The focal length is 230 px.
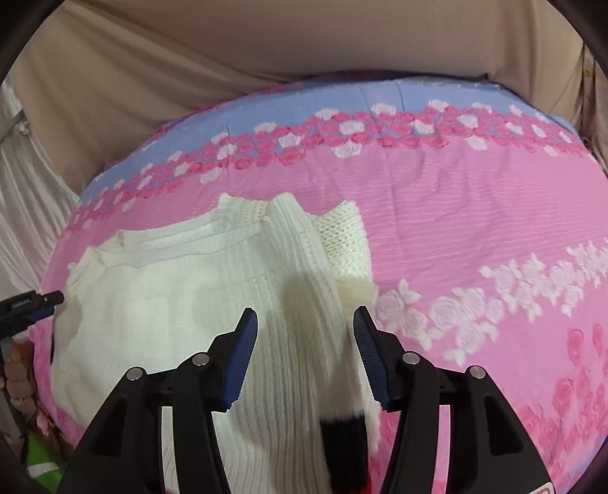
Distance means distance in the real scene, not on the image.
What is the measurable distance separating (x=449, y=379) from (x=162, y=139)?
660mm

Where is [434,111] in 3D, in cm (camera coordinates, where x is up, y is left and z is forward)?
(23.1, -20.7, 28.4)

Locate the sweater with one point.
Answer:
(159, 304)

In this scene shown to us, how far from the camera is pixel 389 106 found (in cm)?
30.9

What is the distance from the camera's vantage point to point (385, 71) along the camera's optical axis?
37.8cm

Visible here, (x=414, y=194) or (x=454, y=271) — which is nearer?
(x=454, y=271)

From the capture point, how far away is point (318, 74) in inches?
17.24

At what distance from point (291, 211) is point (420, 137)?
0.229 m

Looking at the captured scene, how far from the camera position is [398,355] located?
7.7cm

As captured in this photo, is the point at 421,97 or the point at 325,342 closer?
the point at 325,342

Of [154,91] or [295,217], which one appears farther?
[154,91]

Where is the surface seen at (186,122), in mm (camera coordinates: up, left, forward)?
(348, 314, 487)

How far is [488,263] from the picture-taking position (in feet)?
0.521

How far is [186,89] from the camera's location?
44.1 cm

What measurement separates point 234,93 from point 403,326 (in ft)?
2.066

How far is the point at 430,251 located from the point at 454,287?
0.124 feet

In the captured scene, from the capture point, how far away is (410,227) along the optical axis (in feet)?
0.641

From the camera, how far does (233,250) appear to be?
0.192m
